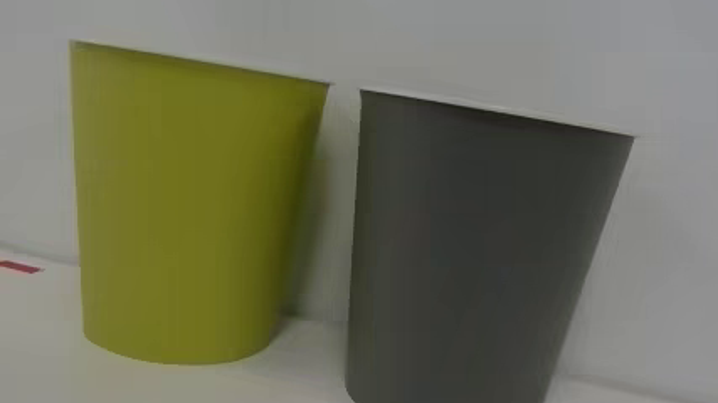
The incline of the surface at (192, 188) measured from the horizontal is 81°.
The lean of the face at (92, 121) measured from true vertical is 9°.
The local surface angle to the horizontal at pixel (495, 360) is 85°.
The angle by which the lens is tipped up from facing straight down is 81°.
